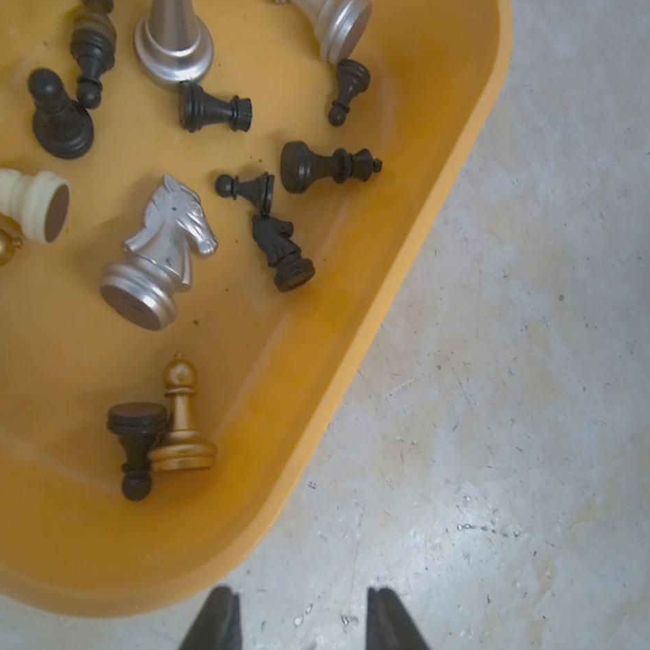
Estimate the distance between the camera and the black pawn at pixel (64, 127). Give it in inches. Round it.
~7 in

